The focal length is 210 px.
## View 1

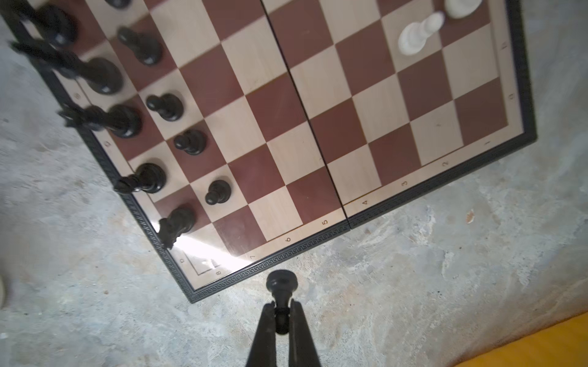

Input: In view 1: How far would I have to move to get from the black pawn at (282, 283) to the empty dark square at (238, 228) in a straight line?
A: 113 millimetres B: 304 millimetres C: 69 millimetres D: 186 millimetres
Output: C
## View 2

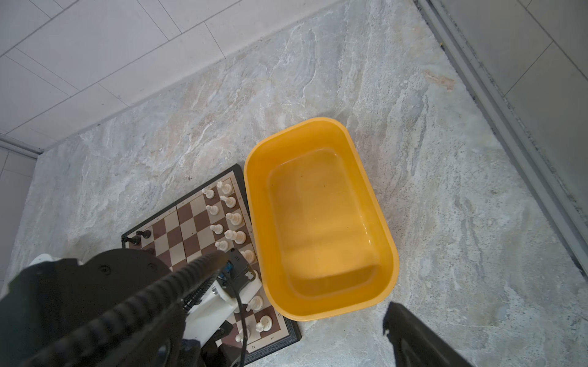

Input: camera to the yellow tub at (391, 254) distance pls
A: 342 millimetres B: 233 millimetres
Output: B
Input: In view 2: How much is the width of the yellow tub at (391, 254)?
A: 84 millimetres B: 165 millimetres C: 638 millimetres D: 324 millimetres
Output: B
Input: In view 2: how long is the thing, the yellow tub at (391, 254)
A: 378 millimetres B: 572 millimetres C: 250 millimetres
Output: C
